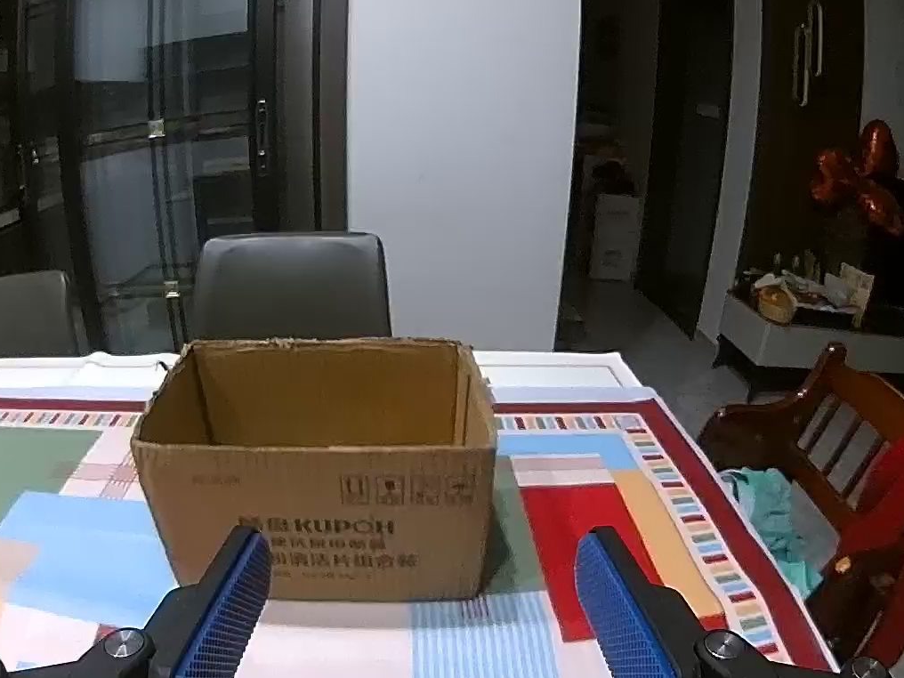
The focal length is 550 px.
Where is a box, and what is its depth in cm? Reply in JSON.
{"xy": [352, 452], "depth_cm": 30.9}
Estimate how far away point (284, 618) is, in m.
0.37
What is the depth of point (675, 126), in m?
2.82
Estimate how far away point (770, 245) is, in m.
2.13
